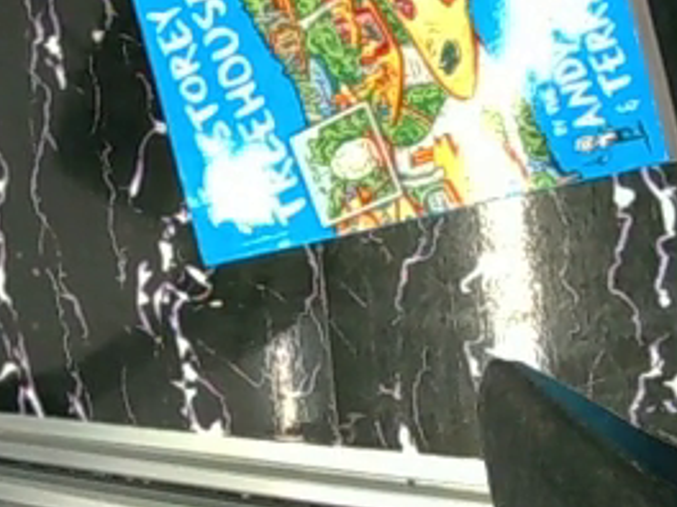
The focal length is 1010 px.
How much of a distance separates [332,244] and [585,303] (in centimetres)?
10.7

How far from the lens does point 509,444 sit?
13.7 cm

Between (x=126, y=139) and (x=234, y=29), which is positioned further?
(x=126, y=139)

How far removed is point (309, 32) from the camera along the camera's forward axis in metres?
0.389

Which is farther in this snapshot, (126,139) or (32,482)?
(32,482)

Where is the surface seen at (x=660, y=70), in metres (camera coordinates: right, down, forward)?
(0.105, -0.060, 0.341)

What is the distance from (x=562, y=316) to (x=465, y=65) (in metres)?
0.100

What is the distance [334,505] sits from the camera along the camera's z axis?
17.75 inches

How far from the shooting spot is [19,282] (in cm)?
53.2

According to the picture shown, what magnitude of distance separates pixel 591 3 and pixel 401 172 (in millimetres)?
90

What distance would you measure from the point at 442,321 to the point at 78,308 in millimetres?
204

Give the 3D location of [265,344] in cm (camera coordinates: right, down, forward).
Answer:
(-3.4, 4.1, 45.3)

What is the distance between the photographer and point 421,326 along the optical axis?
1.350ft

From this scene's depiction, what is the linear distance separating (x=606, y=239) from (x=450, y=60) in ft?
0.277

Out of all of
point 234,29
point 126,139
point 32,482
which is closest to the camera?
point 234,29

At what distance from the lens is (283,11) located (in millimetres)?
393

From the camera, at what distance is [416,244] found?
40.7 cm

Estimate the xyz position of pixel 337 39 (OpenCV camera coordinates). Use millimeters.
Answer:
(-1, -81, 383)

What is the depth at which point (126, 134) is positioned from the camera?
0.474 metres

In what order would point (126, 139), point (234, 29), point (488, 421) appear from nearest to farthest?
point (488, 421)
point (234, 29)
point (126, 139)

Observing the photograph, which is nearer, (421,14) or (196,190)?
(421,14)

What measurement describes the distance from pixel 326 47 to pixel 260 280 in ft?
0.376

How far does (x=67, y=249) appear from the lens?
20.02 inches
